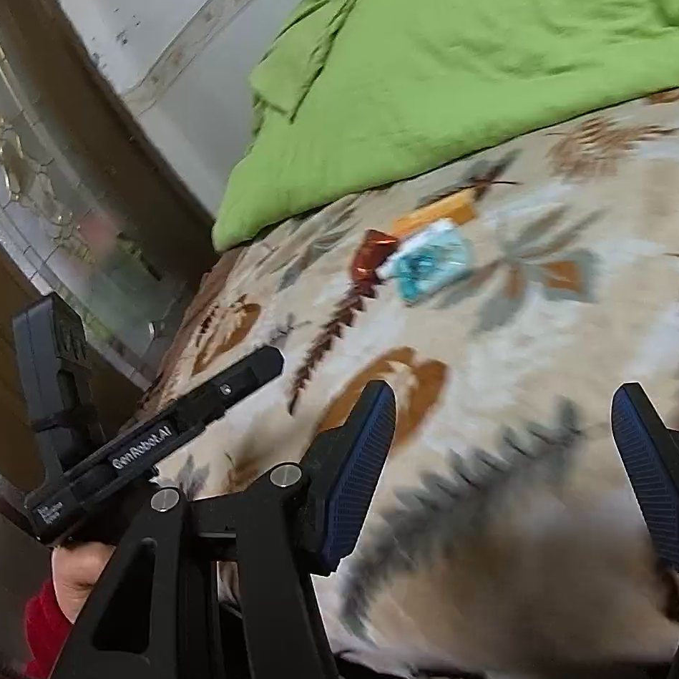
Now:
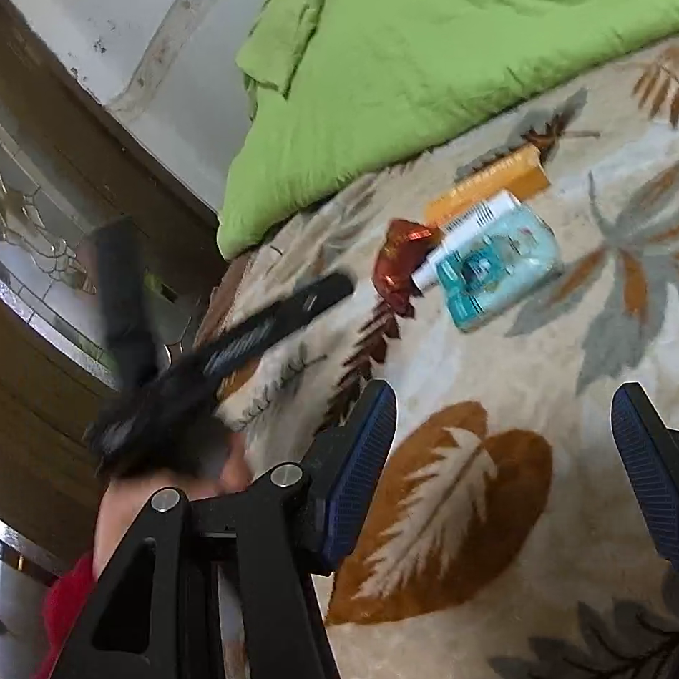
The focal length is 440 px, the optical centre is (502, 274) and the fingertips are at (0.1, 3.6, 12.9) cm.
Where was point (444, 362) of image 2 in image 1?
[392, 325]
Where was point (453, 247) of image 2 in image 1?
[408, 251]
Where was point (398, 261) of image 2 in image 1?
[369, 258]
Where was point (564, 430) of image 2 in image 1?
[457, 359]
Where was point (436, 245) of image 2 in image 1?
[396, 249]
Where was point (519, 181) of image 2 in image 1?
[458, 211]
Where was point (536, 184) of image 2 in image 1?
[469, 214]
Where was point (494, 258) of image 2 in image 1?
[433, 260]
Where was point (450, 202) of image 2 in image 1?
[410, 221]
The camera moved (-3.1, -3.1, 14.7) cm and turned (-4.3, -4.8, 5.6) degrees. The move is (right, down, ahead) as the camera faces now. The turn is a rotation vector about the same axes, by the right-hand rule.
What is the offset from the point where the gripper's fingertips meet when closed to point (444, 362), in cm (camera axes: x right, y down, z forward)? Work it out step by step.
Same point in image 1: (392, 325)
Lens distortion: small
Without the rotation = (392, 325) rotated by (4.3, 4.8, -5.6) degrees = (435, 300)
Shift in y = 300 - 362 = -62 px
Pixels from centre = 300 - 274 = 26 px
Depth = (focal length · move down - pixels from centre · move ahead) / shift = (440 · (-3.1) - 26 · 14.7) / (-62) = (-1364 - 382.2) / (-62) = -1746.2 / (-62) = 28.2 cm
Right of the camera = (x - centre x) · depth / focal length = (444 - 502) · 28.2 / 440 = -3.7 cm
Down from the camera = (y - centre y) · depth / focal length = (362 - 274) · 28.2 / 440 = 5.6 cm
Offset = (right, down, depth) - fingertips = (-3.7, 5.6, 28.2) - (0.1, 3.6, 12.9) = (-3.8, 2.0, 15.3) cm
Between the fingers? no
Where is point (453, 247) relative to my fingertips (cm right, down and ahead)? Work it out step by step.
Same point in image 1: (408, 251)
Lens distortion: small
Without the rotation = (408, 251) rotated by (4.3, 4.8, -5.6) degrees = (442, 226)
Shift in y = 226 - 247 = -21 px
Pixels from centre = 226 - 274 = -48 px
Depth = (focal length · move down - pixels from centre · move ahead) / shift = (440 · (-3.1) - (-48) · 14.7) / (-21) = (-1364 - (-705.6)) / (-21) = -658.4 / (-21) = 31.4 cm
Right of the camera = (x - centre x) · depth / focal length = (453 - 502) · 31.4 / 440 = -3.5 cm
Down from the camera = (y - centre y) · depth / focal length = (247 - 274) · 31.4 / 440 = -1.9 cm
Offset = (right, down, depth) - fingertips = (-3.5, -1.9, 31.4) - (0.1, 3.6, 12.9) = (-3.6, -5.5, 18.5) cm
Between the fingers? no
